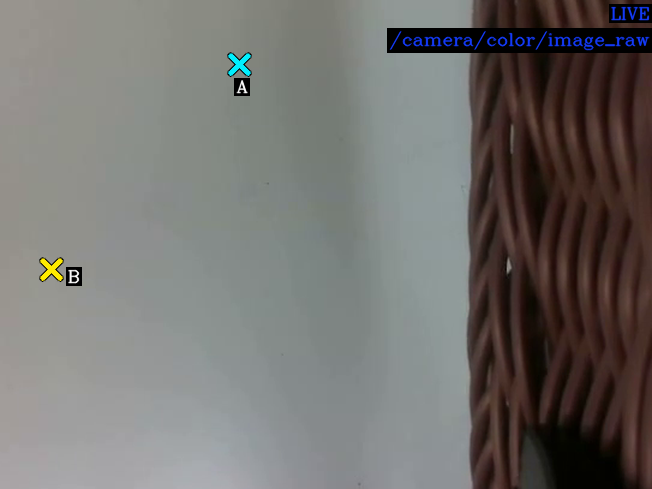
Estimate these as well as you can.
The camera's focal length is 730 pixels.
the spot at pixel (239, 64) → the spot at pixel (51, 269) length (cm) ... 12.4
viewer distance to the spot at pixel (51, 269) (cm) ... 30.2
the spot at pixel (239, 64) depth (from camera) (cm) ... 34.0
